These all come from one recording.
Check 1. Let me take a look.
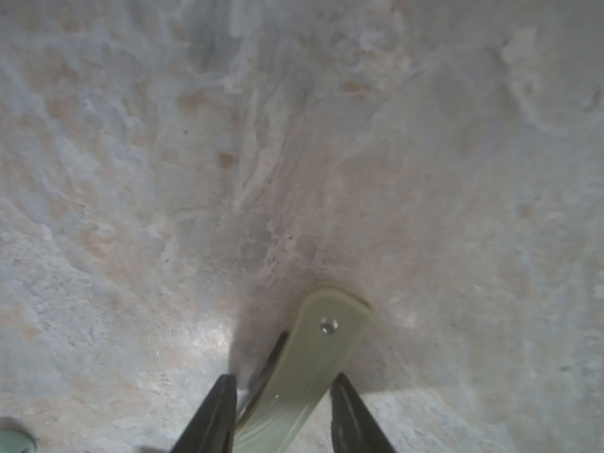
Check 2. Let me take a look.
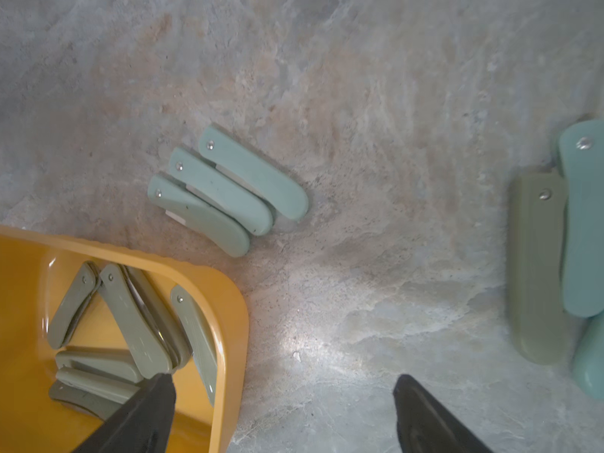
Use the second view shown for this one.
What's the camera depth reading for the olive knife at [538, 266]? Estimated at 151 millimeters.
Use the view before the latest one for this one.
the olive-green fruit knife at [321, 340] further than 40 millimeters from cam Yes.
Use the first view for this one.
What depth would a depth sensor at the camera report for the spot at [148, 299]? 91 millimeters or so.
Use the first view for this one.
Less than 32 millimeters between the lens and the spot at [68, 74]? No.
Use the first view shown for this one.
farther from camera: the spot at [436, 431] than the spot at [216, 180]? Yes.
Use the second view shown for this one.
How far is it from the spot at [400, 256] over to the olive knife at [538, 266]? Around 69 millimeters.
